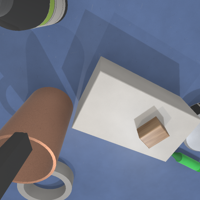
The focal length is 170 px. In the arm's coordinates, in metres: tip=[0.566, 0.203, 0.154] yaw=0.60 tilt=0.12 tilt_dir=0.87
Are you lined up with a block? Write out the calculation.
Block: at (152, 132)
Going straight down, the gripper lands at: (112, 85)
Offset right in the image: about 0.045 m
Offset up in the image: about -0.051 m
Image right, in the arm's axes = (cos(yaw), sin(yaw)) = (cos(0.60), sin(0.60)) = (0.825, 0.565)
Image up, in the arm's axes = (-sin(yaw), cos(yaw)) = (-0.565, 0.825)
Move = offset right * image right + offset up * image up = 0.045 * (0.825, 0.565) + (-0.051) * (-0.565, 0.825) = (0.066, -0.017) m
Goal = tip + move = (0.566, 0.203) + (0.066, -0.017) = (0.632, 0.186) m
Length of the move = sqrt(0.066^2 + (-0.017)^2) = 0.068 m
Lined up (within 0.02 m)? 0.068 >= 0.02, so no
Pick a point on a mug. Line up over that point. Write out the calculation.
Mug: at (40, 128)
Going straight down, the gripper lands at: (112, 85)
Offset right in the image: about -0.074 m
Offset up in the image: about -0.034 m
Image right, in the arm's axes = (cos(yaw), sin(yaw)) = (cos(0.60), sin(0.60)) = (0.825, 0.565)
Image up, in the arm's axes = (-sin(yaw), cos(yaw)) = (-0.565, 0.825)
Move = offset right * image right + offset up * image up = -0.074 * (0.825, 0.565) + (-0.034) * (-0.565, 0.825) = (-0.042, -0.070) m
Goal = tip + move = (0.566, 0.203) + (-0.042, -0.070) = (0.524, 0.133) m
Length of the move = sqrt((-0.042)^2 + (-0.070)^2) = 0.082 m
Lined up already (within 0.02 m)? 0.082 >= 0.02, so no
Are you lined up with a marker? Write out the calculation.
Marker: at (187, 161)
Going straight down, the gripper lands at: (112, 85)
Offset right in the image: about 0.149 m
Offset up in the image: about -0.183 m
Image right, in the arm's axes = (cos(yaw), sin(yaw)) = (cos(0.60), sin(0.60)) = (0.825, 0.565)
Image up, in the arm's axes = (-sin(yaw), cos(yaw)) = (-0.565, 0.825)
Move = offset right * image right + offset up * image up = 0.149 * (0.825, 0.565) + (-0.183) * (-0.565, 0.825) = (0.226, -0.067) m
Goal = tip + move = (0.566, 0.203) + (0.226, -0.067) = (0.792, 0.136) m
Length of the move = sqrt(0.226^2 + (-0.067)^2) = 0.236 m
Lined up (within 0.02 m)? 0.236 >= 0.02, so no
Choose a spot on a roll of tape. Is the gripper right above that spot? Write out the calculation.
Roll of tape: at (52, 193)
Going straight down, the gripper lands at: (112, 85)
Offset right in the image: about -0.122 m
Offset up in the image: about -0.261 m
Image right, in the arm's axes = (cos(yaw), sin(yaw)) = (cos(0.60), sin(0.60)) = (0.825, 0.565)
Image up, in the arm's axes = (-sin(yaw), cos(yaw)) = (-0.565, 0.825)
Move = offset right * image right + offset up * image up = -0.122 * (0.825, 0.565) + (-0.261) * (-0.565, 0.825) = (0.047, -0.284) m
Goal = tip + move = (0.566, 0.203) + (0.047, -0.284) = (0.613, -0.081) m
Length of the move = sqrt(0.047^2 + (-0.284)^2) = 0.288 m
Lined up (within 0.02 m)? 0.288 >= 0.02, so no
